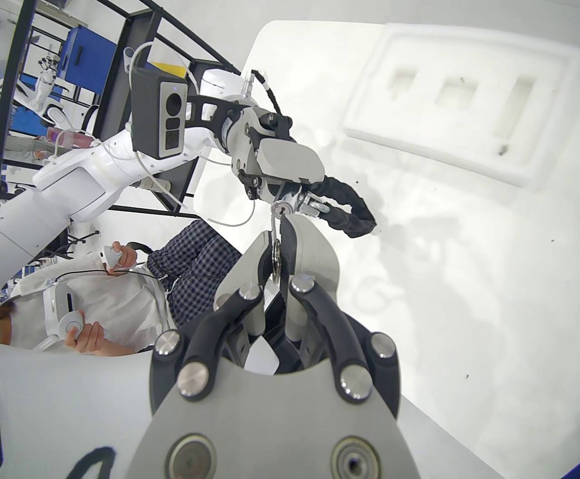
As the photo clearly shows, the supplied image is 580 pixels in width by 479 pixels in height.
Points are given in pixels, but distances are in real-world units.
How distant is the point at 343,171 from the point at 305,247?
0.394 metres

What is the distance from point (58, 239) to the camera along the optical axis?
2.361 meters

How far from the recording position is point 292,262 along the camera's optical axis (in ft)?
0.330

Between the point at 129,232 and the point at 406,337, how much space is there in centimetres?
260.9

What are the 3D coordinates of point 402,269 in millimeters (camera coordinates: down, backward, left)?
(69, -387, -216)

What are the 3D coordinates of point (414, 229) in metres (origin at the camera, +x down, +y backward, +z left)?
(-0.002, -0.379, -0.234)

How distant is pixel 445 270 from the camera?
1.151 ft

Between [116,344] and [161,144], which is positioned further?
[116,344]

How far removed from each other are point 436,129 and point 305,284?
398mm

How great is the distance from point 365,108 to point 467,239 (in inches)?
11.49

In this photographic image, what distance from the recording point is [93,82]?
1.473 m

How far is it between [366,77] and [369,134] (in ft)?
0.384

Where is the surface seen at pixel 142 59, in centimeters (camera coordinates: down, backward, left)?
(-63.0, -74.9, 51.7)

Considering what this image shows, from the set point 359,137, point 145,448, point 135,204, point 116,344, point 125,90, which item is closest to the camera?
point 145,448

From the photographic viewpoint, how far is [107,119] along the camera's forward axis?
0.950 meters

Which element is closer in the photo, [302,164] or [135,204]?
[302,164]

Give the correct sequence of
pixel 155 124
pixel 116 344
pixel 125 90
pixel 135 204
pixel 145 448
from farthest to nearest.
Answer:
1. pixel 135 204
2. pixel 125 90
3. pixel 116 344
4. pixel 155 124
5. pixel 145 448

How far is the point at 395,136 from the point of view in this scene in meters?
0.368

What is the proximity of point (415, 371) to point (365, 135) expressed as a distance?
0.440m

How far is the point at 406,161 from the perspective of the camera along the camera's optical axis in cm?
39.0

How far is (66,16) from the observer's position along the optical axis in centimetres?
348.7

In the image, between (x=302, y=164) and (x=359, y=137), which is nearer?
(x=302, y=164)

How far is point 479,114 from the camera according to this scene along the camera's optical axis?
0.308 metres
